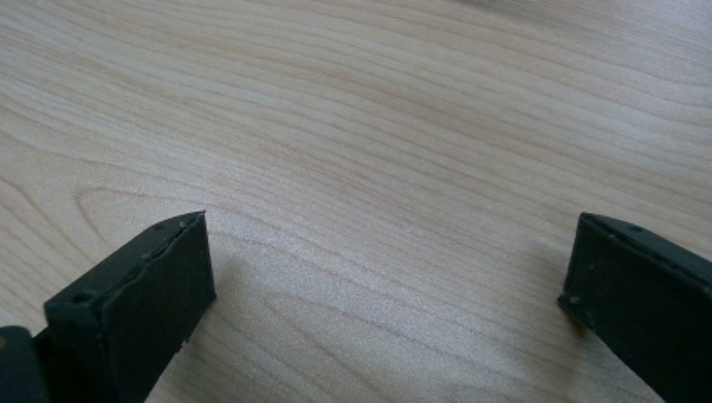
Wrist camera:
- For the log: distance between the spot at (462, 167) and the spot at (366, 109) (centimetres)? Tell me briefly.
- Taking depth into account, the spot at (462, 167) and the spot at (366, 109) are 3.7 centimeters apart.
- How far does the spot at (125, 277) lie from the point of view of this shot (centimetres)? Tell me briefly.
- The range from the camera to the spot at (125, 277) is 5.7 centimeters.
- how far away is the spot at (185, 291) from the camera in this shot
[centimetres] Tell me briefly.
- From the lens, the spot at (185, 291) is about 7.2 centimeters away.
- What depth would a depth sensor at the camera report for the spot at (477, 294) (centimetres)? Tell me briefly.
- From where the picture was taken, the spot at (477, 294) is about 9.5 centimeters away.
- What distance separates the spot at (121, 252) from the spot at (477, 294) (centimetres)? Tell me briefly.
- The estimated distance from the spot at (477, 294) to the spot at (121, 252) is 8.1 centimeters.
- Give me the range from the camera to the spot at (492, 240). [centimetres] Tell me briefly.
- Measured from the camera, the spot at (492, 240) is 10.2 centimeters away.
